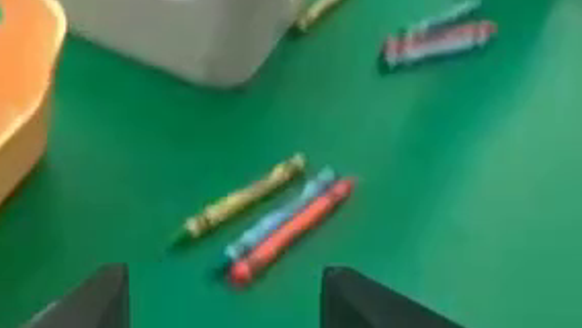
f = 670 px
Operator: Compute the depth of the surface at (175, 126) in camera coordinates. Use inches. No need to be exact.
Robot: 14
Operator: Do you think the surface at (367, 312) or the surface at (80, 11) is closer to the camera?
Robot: surface at (367, 312)
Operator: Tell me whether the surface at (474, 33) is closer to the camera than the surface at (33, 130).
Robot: no
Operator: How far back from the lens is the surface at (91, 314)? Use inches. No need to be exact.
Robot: 3
